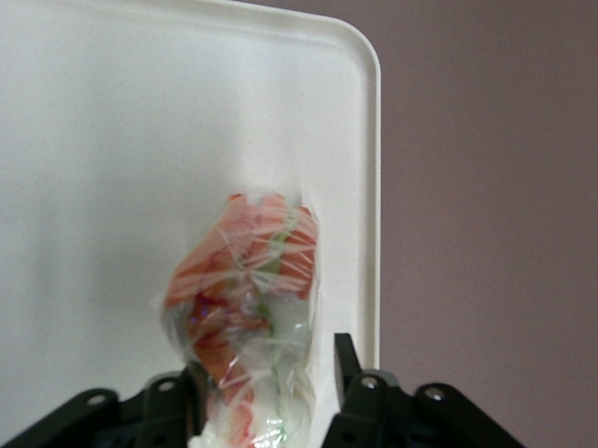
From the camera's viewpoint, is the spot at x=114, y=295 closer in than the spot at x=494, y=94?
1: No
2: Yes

2

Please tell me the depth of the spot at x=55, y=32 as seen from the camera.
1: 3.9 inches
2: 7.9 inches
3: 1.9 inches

2

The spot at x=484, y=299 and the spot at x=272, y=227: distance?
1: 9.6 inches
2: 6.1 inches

2

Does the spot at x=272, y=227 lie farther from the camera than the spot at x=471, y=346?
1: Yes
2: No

2

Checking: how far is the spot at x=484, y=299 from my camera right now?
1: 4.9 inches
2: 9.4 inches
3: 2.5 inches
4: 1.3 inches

2

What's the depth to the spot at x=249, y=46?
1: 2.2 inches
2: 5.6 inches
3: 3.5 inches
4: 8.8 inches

4

